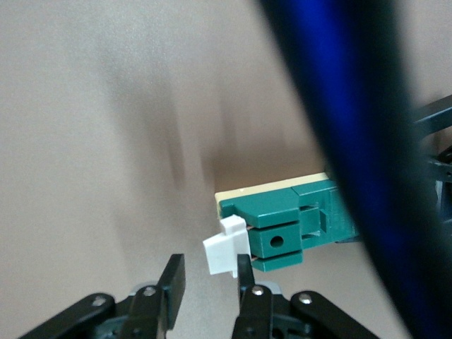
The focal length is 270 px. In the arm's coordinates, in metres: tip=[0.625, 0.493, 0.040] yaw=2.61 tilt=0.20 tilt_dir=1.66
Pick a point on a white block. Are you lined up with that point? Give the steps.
White block: pixel (228, 253)
Where the gripper would land: (209, 270)
Offset right in the picture ≈ 0.011 m
Offset up in the picture ≈ 0.011 m
Picture right, in the arm's axes = (cos(yaw), sin(yaw)) = (cos(2.61), sin(2.61)) = (-0.862, 0.507)
Picture up, in the arm's axes = (-sin(yaw), cos(yaw)) = (-0.507, -0.862)
Move = offset right × picture right + offset up × picture up = 0.011 × (-0.862, 0.507) + 0.011 × (-0.507, -0.862) = (-0.015, -0.004) m
Goal = tip + move = (0.625, 0.493) + (-0.015, -0.004) = (0.610, 0.489) m
Distance to move = √((-0.015)² + (-0.004)²) = 0.016 m
Lined up (within 0.02 m)? 0.016 < 0.02, so yes
